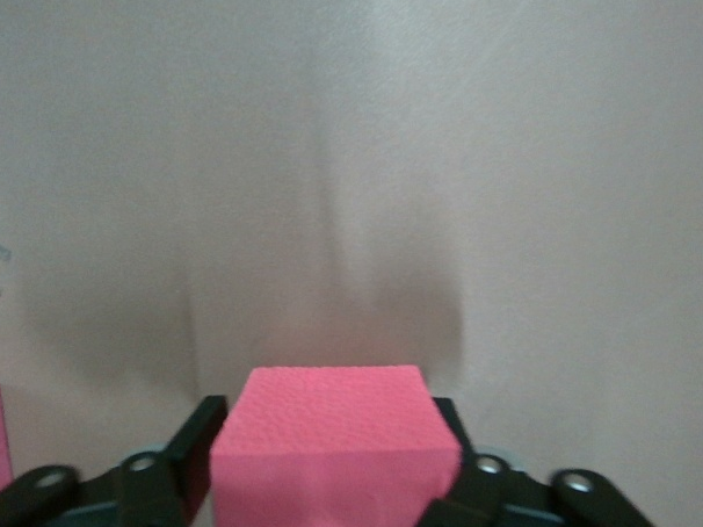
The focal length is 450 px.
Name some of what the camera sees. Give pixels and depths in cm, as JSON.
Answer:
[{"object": "red block", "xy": [335, 447], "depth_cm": 10.4}]

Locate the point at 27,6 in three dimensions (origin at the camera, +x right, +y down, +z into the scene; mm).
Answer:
(-105, -83, 146)

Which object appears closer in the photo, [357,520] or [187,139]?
[357,520]

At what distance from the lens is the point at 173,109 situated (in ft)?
0.497

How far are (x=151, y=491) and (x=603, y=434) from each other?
0.525 ft

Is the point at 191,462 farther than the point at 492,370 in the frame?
No

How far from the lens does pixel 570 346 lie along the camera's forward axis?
0.546 feet

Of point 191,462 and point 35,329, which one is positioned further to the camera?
point 35,329

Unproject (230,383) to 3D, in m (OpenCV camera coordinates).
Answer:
(-0.044, 0.043, 0.162)

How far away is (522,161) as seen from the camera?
158 millimetres

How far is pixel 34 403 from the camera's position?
0.525 feet

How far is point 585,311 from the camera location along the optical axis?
0.542 feet

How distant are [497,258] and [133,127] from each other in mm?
134

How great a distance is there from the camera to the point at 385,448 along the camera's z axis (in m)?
0.104

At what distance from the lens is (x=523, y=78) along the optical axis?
0.155 metres

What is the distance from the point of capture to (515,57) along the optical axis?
0.507 feet

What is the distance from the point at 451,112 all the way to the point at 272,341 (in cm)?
10.3

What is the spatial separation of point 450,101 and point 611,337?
0.106 m
